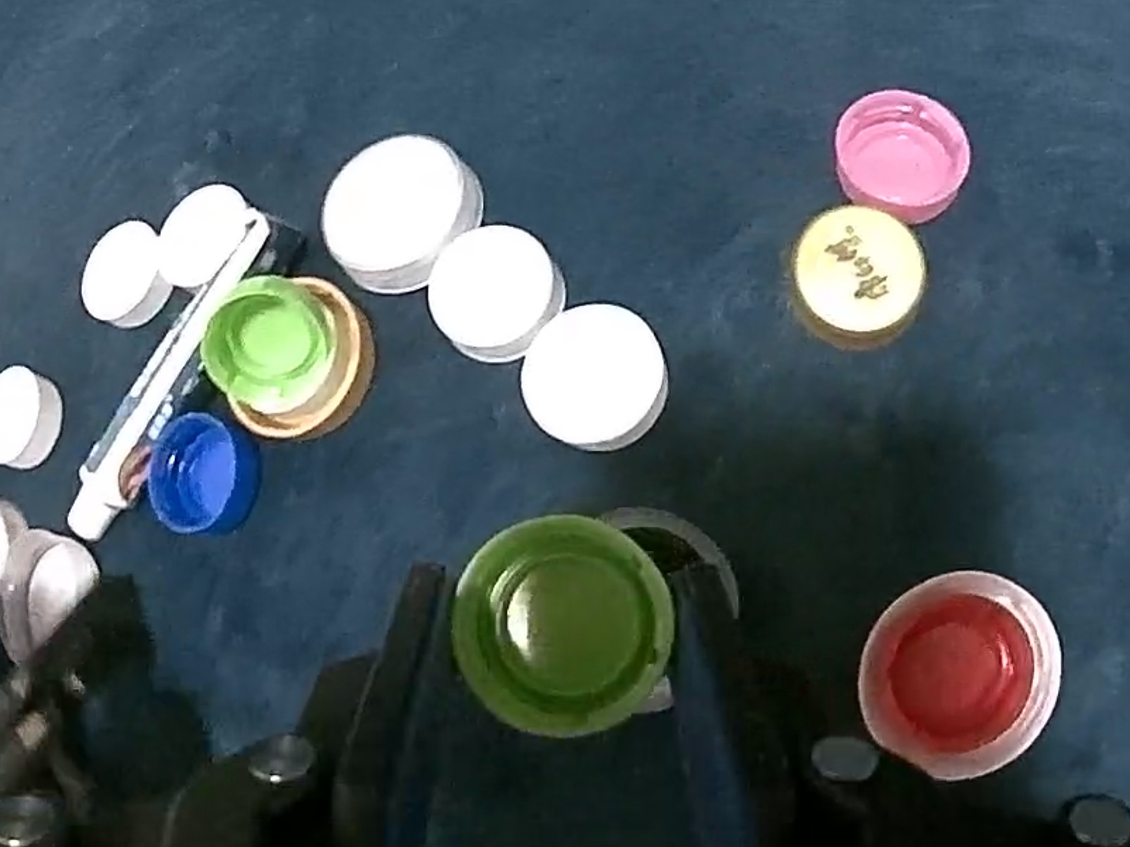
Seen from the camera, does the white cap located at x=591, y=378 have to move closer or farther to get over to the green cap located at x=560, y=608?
Closer.
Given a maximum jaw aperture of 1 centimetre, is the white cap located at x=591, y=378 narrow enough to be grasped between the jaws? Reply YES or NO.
NO.
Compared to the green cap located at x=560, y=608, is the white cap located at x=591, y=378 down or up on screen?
Up.
